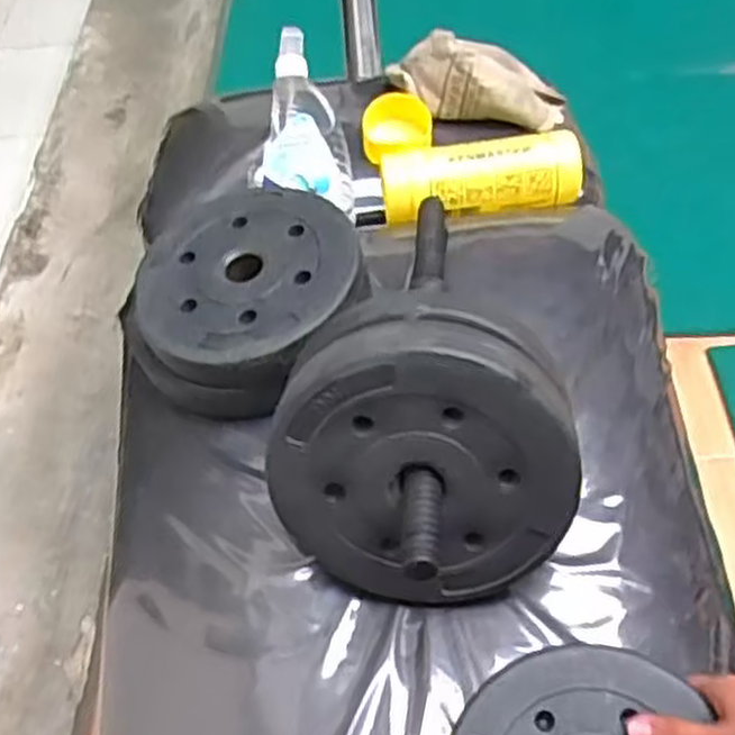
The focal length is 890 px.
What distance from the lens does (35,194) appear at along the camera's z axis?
69.57 inches

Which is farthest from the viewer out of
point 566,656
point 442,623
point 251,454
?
point 251,454

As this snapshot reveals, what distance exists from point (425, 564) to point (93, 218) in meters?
1.413

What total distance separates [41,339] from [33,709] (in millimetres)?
652

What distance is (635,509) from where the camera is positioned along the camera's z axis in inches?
24.97

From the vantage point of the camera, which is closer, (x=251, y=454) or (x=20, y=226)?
(x=251, y=454)

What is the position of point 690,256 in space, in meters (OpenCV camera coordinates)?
(0.678, -0.232, 1.864)

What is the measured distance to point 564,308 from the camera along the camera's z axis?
2.315ft

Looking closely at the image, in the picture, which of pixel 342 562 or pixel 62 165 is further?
pixel 62 165

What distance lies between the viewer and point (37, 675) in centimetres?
117.6

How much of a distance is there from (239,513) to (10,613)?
762 millimetres

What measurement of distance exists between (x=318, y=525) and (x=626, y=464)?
0.235 meters

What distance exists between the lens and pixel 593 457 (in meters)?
0.640

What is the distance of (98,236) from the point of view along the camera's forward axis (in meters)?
1.716

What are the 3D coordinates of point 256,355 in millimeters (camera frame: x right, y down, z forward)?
(-77, -8, 626)

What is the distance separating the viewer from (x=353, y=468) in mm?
543

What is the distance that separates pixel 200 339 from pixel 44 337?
39.94 inches

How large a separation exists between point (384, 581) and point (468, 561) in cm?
5.8

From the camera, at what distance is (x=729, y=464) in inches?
52.79

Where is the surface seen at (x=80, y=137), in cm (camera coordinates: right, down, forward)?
(-58.6, -46.9, 184.5)

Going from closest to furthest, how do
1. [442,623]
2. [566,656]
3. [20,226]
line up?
[566,656] < [442,623] < [20,226]

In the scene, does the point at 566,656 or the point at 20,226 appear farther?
the point at 20,226

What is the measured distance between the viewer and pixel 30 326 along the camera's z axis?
157.2 centimetres
